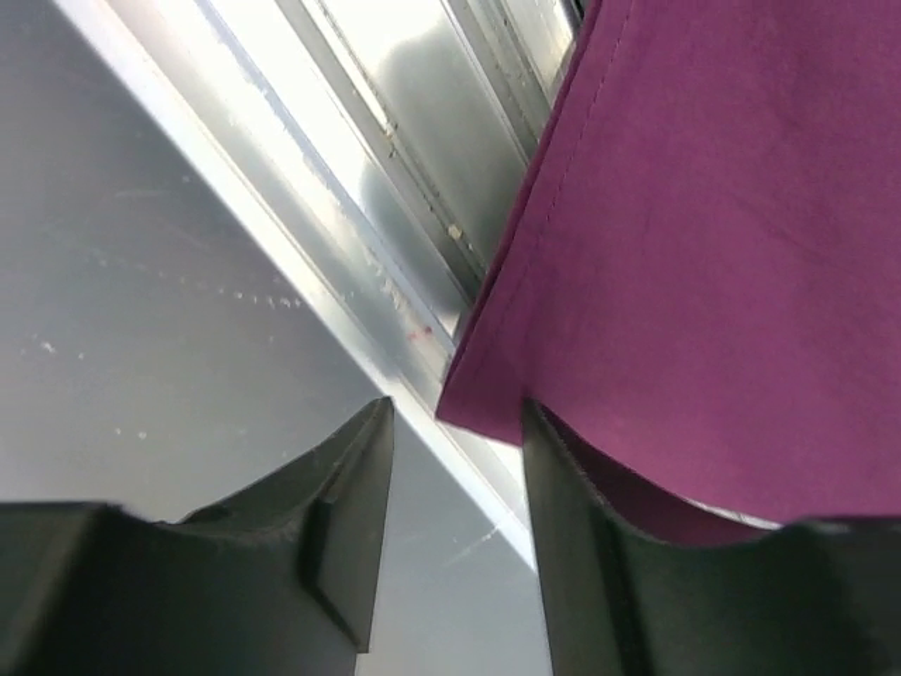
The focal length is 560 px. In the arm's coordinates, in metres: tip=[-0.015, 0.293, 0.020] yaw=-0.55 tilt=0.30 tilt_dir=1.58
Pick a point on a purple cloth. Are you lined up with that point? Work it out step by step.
Purple cloth: at (693, 292)
Going straight down, the gripper lands at: (460, 397)
Error right in the picture: about 0.055 m
Error up in the picture: about 0.036 m
Picture right, in the arm's axes = (cos(yaw), sin(yaw)) = (cos(-0.55), sin(-0.55)) = (0.853, -0.523)
Picture up, in the arm's axes = (-sin(yaw), cos(yaw)) = (0.523, 0.853)
Move = error right * picture right + error up * picture up = 0.055 * (0.853, -0.523) + 0.036 * (0.523, 0.853) = (0.066, 0.002) m
Target = tip + move = (-0.015, 0.293) + (0.066, 0.002) = (0.051, 0.295) m
Length of the move = sqrt(0.066^2 + 0.002^2) = 0.066 m
Lined up (within 0.02 m)? 0.066 >= 0.02, so no
